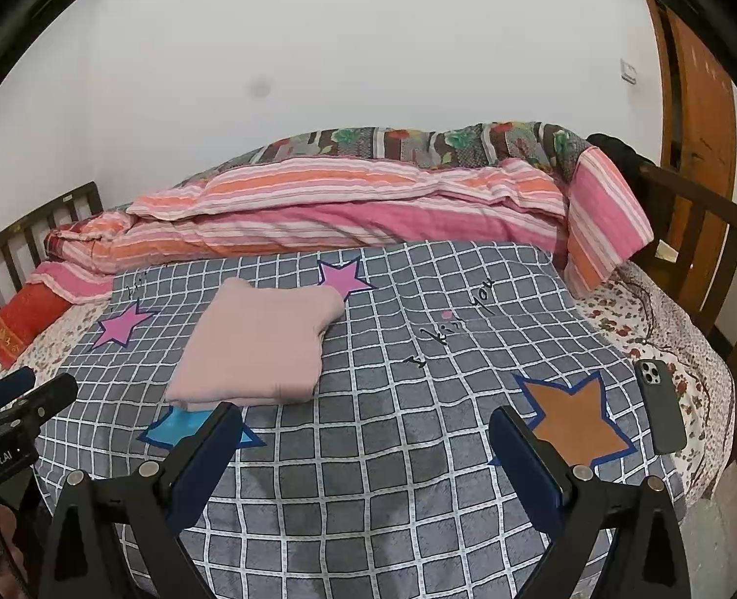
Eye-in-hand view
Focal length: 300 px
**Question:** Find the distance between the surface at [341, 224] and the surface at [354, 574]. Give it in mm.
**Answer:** Approximately 567 mm.

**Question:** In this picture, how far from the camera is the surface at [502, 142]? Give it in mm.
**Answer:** Approximately 588 mm.

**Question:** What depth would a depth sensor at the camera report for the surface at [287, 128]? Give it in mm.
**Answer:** Approximately 756 mm.

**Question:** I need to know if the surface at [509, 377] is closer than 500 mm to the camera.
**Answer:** Yep.

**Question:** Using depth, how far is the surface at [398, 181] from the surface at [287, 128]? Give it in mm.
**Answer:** Approximately 416 mm.

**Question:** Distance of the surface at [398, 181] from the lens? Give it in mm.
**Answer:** Approximately 601 mm.

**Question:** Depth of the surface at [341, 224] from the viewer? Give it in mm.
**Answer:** Approximately 594 mm.

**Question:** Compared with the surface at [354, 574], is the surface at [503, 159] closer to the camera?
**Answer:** Nope.

